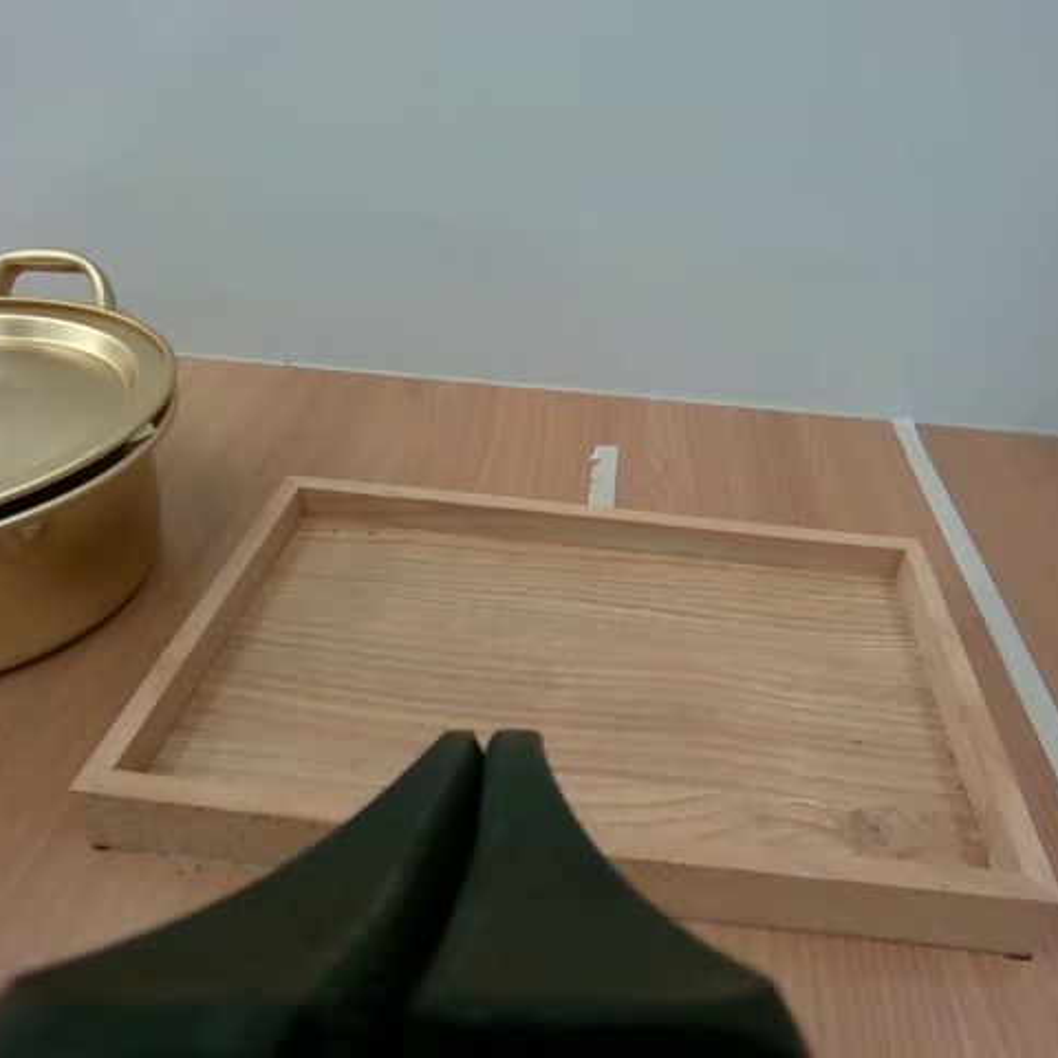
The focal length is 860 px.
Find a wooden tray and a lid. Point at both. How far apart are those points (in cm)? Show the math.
Wooden tray: at (752, 695), depth ≈ 29.2 cm
Lid: at (3, 391), depth ≈ 29.5 cm
Gap across the image ≈ 28.1 cm
Depth gap = 29.5 - 29.2 = 0.3 cm
Total distance = √(gap across the image² + depth gap²) = √(28.1² + 0.3²) = 28.1 cm
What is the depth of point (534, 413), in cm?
46.4
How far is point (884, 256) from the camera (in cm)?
43.1
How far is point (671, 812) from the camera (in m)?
0.251
